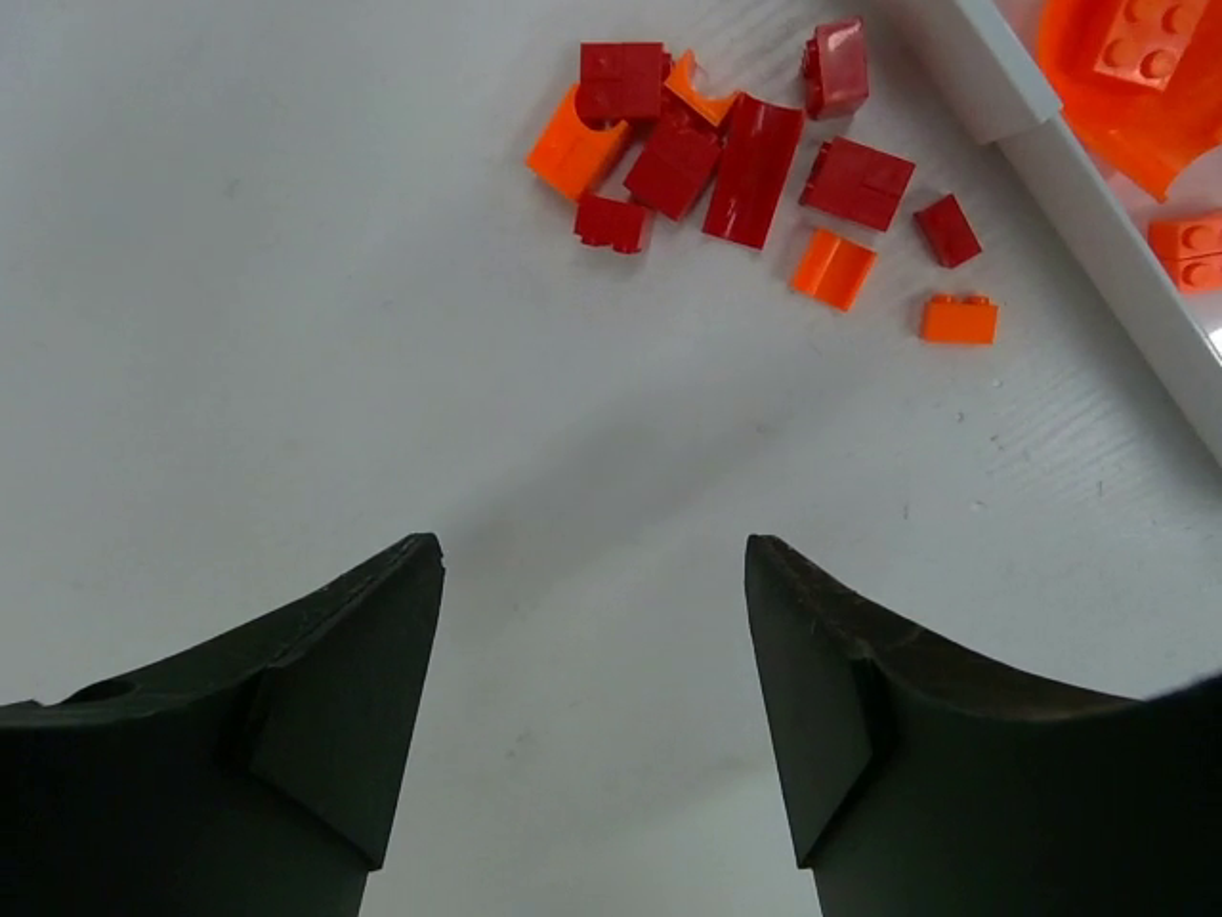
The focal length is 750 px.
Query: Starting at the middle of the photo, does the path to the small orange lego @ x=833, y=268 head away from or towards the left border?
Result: Away from
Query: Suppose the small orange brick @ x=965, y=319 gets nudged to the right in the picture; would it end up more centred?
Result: No
